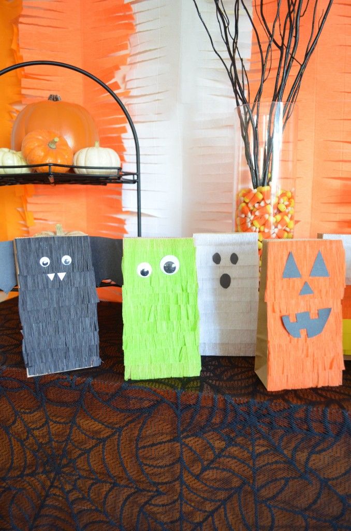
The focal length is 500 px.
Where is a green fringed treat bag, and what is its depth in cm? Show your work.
Position in the image: (160, 308)
Endpoints: (158, 238), (162, 377)
Size in pixels = sqrt((162 - 158)^2 + (377 - 238)^2) = 139 px
Actual size: about 20.9 cm
Depth = focal length * actual size / size in pixels = 500 * 20.9 / 139 = 75.2 cm
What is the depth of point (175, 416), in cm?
70.3
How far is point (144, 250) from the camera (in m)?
0.740
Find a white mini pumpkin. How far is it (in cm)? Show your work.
Position in the image: (96, 160)
Endpoints: (73, 159), (120, 161)
Size in pixels = sqrt((120 - 73)^2 + (161 - 159)^2) = 47 px
Actual size: about 9.1 cm
Depth = focal length * actual size / size in pixels = 500 * 9.1 / 47 = 96.8 cm
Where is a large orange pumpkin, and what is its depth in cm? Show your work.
Position in the image: (57, 122)
Endpoints: (15, 119), (96, 127)
Size in pixels = sqrt((96 - 15)^2 + (127 - 119)^2) = 81 px
Actual size: about 16.4 cm
Depth = focal length * actual size / size in pixels = 500 * 16.4 / 81 = 101.2 cm
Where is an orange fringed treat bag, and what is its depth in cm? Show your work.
Position in the image: (301, 313)
Endpoints: (296, 388), (305, 239)
Size in pixels = sqrt((305 - 296)^2 + (388 - 239)^2) = 149 px
Actual size: about 21.4 cm
Depth = focal length * actual size / size in pixels = 500 * 21.4 / 149 = 71.8 cm
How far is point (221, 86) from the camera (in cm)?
103.2
